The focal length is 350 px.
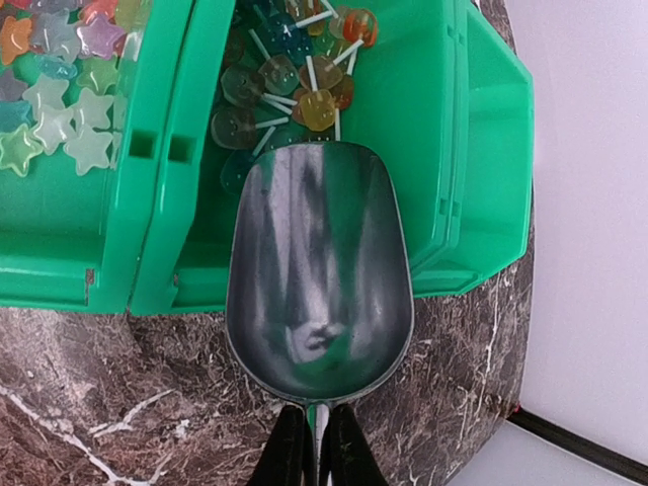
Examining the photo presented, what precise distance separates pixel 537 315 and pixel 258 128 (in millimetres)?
608

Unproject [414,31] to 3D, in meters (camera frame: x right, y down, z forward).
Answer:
(0.051, -0.109, 0.151)

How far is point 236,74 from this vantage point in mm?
156

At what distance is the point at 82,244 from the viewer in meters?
0.112

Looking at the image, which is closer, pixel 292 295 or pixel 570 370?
pixel 292 295

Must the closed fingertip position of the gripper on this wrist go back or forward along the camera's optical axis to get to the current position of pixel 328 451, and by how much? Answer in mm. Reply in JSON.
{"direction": "back", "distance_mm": 25}

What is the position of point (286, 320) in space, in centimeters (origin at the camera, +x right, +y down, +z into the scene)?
(-0.9, 2.4, 10.5)

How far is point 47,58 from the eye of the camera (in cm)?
11.3

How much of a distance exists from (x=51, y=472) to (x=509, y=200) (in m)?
0.400

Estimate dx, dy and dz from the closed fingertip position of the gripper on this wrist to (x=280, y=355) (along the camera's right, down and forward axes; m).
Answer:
(-0.010, -0.018, 0.007)

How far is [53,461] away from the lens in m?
0.163

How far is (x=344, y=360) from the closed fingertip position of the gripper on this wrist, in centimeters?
2.0

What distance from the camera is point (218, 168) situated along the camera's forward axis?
0.172 m

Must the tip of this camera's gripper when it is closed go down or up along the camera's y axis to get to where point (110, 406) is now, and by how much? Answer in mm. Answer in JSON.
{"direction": "down", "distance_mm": 57}

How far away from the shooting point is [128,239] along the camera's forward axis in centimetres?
8.0

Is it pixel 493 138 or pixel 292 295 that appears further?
pixel 493 138

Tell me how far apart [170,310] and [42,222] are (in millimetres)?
75

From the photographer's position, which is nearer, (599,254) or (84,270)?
(84,270)

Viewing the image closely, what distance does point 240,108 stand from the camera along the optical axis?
6.40 inches

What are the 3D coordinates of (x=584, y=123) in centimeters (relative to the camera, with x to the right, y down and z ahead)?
(37.8, -16.8, 36.3)

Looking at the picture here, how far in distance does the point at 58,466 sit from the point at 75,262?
0.200 meters

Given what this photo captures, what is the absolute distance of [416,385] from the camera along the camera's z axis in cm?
36.0

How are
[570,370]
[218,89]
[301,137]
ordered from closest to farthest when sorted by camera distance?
[218,89], [301,137], [570,370]

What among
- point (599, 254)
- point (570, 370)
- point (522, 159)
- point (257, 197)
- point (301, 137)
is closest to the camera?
point (257, 197)

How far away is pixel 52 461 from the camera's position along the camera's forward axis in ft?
0.534

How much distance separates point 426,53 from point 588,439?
2.663ft
